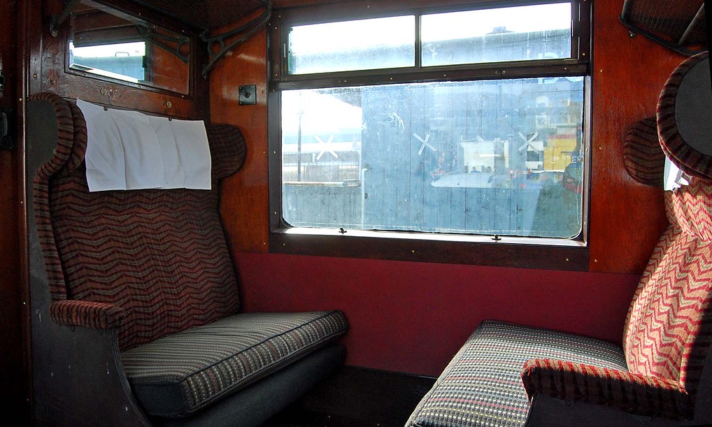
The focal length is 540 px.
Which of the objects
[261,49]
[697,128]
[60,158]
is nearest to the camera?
[697,128]

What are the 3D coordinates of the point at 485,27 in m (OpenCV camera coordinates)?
(0.65, -0.94, 2.75)

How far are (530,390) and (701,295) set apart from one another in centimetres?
62

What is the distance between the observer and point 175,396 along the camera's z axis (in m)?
1.92

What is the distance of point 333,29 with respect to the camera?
304 cm

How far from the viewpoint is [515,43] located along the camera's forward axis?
2694mm

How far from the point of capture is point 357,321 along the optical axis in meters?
2.98

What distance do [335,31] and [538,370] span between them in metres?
2.18

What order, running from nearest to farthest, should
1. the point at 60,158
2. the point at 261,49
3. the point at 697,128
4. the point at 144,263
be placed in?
the point at 697,128, the point at 60,158, the point at 144,263, the point at 261,49

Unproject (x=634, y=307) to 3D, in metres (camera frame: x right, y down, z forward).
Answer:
(1.17, 0.40, 2.28)

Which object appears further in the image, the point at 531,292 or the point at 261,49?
the point at 261,49

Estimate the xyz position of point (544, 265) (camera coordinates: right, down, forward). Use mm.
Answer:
(905, 249, 2618)

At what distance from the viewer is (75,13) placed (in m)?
2.47

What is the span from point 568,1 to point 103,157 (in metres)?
2.31

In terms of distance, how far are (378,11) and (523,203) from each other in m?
1.27

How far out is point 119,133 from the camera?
2.60 m

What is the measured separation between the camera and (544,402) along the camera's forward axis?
157cm

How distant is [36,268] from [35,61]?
875 millimetres

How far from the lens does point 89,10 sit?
2553 millimetres

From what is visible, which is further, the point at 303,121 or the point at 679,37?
the point at 303,121

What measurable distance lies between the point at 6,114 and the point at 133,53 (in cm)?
75

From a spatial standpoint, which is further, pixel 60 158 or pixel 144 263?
pixel 144 263

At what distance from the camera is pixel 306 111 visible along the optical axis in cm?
315
